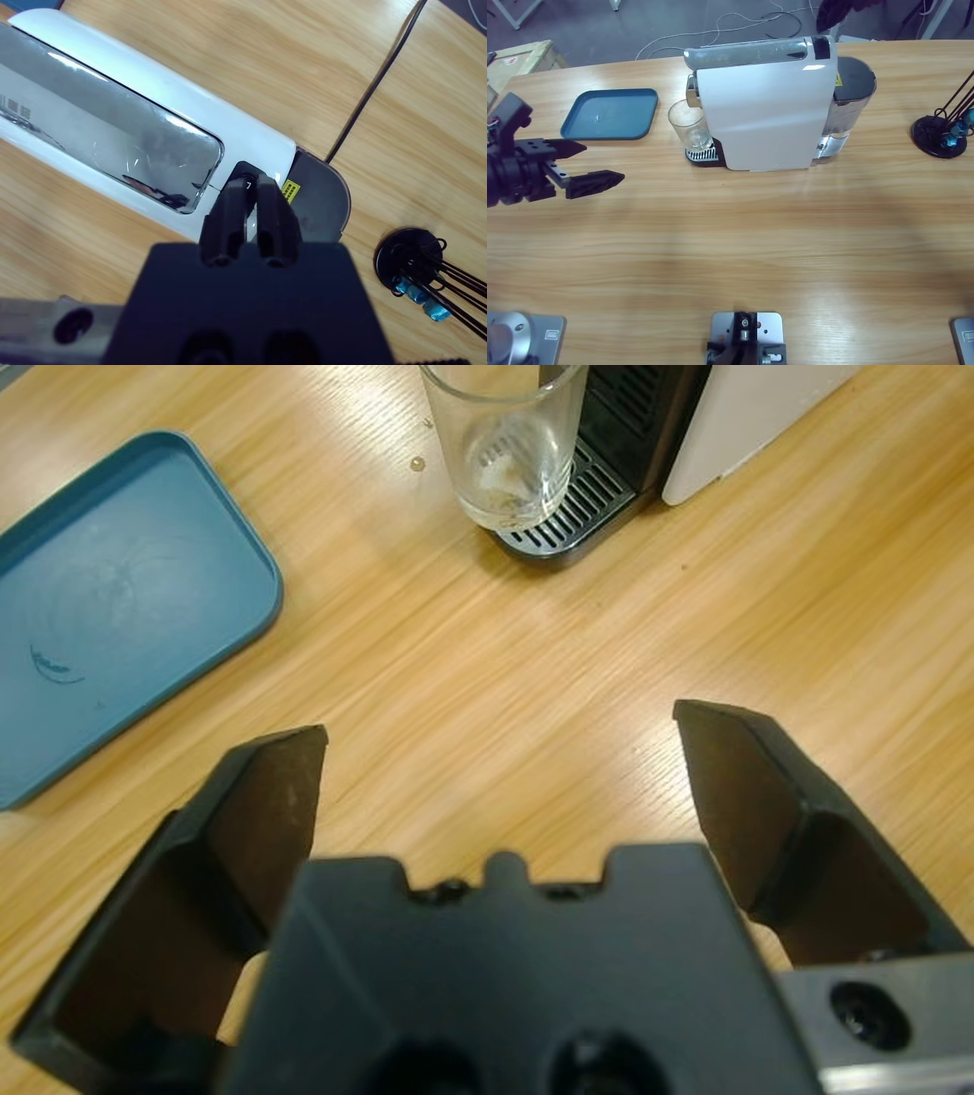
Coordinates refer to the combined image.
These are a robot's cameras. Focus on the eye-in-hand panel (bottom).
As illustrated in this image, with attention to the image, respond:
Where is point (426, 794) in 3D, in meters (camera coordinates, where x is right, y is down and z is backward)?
(-0.041, 0.020, -0.260)

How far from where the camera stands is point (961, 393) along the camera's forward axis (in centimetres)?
28.1

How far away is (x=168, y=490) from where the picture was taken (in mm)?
293

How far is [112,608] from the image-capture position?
283 millimetres

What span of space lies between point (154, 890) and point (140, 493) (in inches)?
13.90

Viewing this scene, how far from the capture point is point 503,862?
5.8 centimetres

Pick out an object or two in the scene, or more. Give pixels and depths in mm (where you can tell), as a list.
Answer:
- glass (503, 440)
- black drip grate (595, 499): 253 mm

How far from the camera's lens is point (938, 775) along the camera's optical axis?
0.247 metres

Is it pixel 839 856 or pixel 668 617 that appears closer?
pixel 839 856

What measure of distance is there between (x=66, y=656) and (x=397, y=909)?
0.356 m

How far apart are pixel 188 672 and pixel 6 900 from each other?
0.585 ft

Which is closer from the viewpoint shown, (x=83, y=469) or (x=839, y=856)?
(x=839, y=856)

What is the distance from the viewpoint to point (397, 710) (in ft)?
0.879

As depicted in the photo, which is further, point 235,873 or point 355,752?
point 355,752

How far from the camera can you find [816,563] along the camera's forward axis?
0.882 feet

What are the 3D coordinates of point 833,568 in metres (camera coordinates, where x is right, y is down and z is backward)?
(0.201, -0.114, -0.268)

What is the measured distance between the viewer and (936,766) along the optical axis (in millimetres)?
248

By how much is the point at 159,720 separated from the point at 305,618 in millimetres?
107
